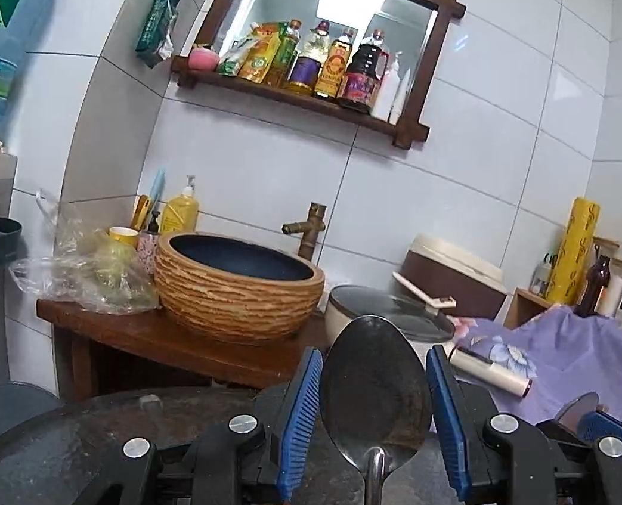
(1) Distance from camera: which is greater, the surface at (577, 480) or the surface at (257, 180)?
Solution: The surface at (257, 180)
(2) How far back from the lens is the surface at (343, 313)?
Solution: Approximately 70 cm
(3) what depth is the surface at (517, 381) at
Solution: Approximately 59 cm
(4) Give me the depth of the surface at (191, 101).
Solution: Approximately 98 cm
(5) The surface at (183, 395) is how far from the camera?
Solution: Approximately 49 cm
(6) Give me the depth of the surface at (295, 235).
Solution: Approximately 106 cm
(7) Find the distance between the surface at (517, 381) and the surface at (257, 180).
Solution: Approximately 83 cm
